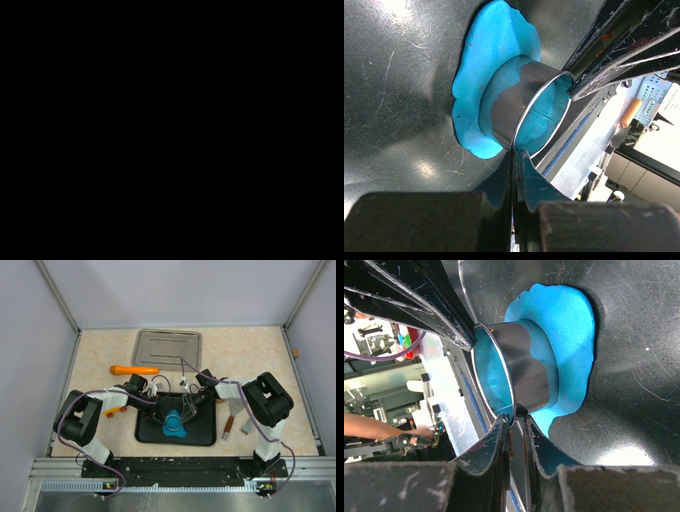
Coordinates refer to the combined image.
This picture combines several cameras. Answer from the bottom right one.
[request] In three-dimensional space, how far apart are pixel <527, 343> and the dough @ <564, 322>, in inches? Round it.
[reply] 1
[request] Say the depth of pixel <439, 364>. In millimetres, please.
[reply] 535
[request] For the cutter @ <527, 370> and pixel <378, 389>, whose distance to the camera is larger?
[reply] pixel <378, 389>
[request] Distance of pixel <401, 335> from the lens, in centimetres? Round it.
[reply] 81
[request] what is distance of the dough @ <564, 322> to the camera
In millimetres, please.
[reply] 120
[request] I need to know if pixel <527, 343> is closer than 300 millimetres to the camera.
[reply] Yes.
